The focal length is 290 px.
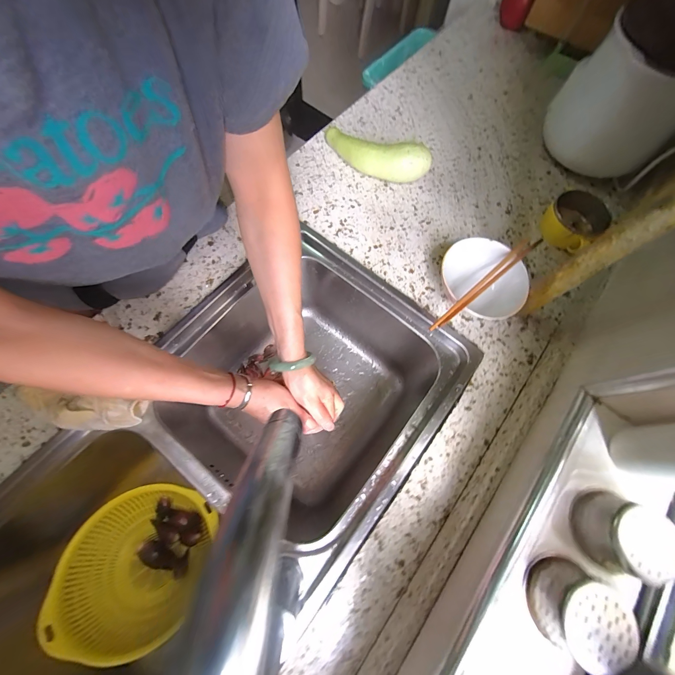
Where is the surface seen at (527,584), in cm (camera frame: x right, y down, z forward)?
(17.9, 23.2, 27.8)

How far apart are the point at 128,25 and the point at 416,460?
482 mm

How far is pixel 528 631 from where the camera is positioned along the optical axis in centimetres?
27.1

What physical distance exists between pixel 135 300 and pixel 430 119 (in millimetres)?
684

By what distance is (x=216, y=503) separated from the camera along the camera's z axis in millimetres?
388

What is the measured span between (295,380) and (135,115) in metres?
0.303

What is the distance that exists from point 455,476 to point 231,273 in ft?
1.516

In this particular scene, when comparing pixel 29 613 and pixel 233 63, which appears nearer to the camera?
pixel 233 63

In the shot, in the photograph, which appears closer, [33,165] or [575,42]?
[33,165]

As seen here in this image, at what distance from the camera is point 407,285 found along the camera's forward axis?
502 millimetres

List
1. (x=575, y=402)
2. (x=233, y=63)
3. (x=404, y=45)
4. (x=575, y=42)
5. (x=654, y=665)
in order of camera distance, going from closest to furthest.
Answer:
(x=233, y=63), (x=654, y=665), (x=575, y=402), (x=575, y=42), (x=404, y=45)

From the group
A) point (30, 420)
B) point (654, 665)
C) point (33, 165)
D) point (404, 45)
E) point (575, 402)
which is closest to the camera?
point (33, 165)

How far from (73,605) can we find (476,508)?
0.593 meters

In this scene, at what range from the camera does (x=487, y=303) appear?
0.463 metres

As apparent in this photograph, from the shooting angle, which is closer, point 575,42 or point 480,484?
point 480,484

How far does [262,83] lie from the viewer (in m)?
0.239

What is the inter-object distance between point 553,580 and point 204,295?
0.544 m

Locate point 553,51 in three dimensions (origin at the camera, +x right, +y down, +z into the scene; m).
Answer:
(0.503, -0.667, 0.686)

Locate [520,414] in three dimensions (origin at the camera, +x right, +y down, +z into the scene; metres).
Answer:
(0.254, 0.107, 0.408)

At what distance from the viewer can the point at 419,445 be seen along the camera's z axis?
0.415 metres

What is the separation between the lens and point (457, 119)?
0.638 m

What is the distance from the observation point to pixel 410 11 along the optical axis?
1764mm

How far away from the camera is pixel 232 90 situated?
22.7 cm
